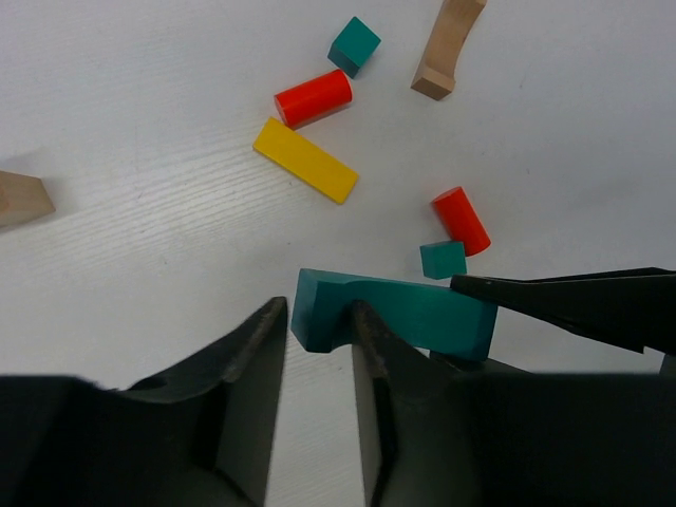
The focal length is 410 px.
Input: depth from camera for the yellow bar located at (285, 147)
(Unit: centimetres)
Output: 28.7 centimetres
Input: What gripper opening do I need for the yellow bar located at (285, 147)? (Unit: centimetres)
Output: 2.5 centimetres
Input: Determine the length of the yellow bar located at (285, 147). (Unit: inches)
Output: 2.9 inches
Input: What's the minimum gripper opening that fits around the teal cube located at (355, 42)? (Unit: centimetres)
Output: 2.5 centimetres
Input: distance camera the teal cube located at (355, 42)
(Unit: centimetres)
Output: 27.8 centimetres
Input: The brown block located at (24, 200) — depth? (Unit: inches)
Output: 9.7 inches
